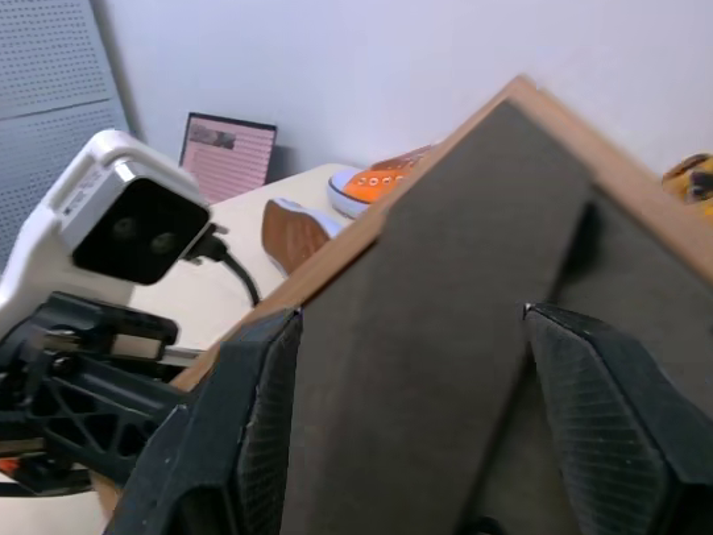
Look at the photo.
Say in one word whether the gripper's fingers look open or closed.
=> Open
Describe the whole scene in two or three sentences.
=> A dark panel with a wooden-looking edge fills much of the view, tilted in front of a pair of black ridged gripper fingers. Behind it, an orange shoe and another shoe with its brown sole showing rest on a pale surface, near a pinkish rectangular item with a dark border. A white device with a black front and a cable is at the left, and a plain pale wall is in the background.
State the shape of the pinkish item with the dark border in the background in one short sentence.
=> It is rectangular.
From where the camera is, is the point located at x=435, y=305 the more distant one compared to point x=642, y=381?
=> yes
